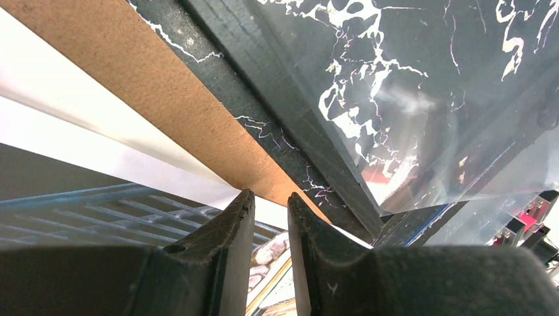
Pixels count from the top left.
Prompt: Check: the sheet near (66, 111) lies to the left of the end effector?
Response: Yes

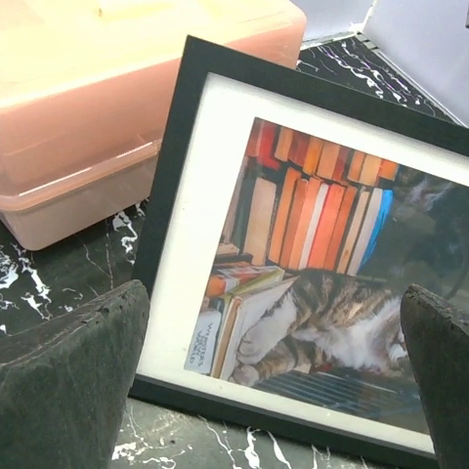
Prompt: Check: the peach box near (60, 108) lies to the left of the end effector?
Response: Yes

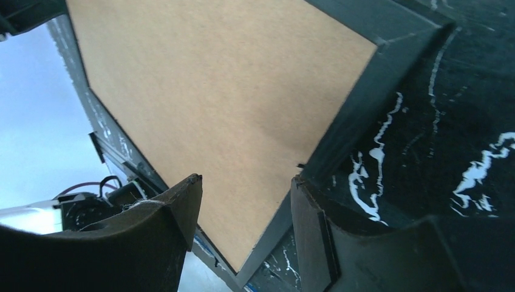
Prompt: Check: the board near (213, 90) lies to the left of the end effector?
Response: Yes

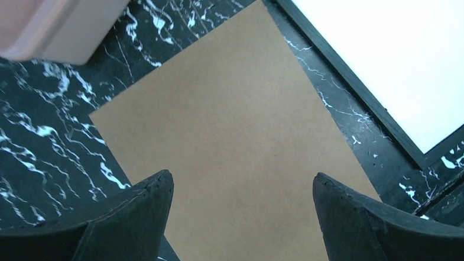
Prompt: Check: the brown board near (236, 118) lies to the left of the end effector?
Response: Yes

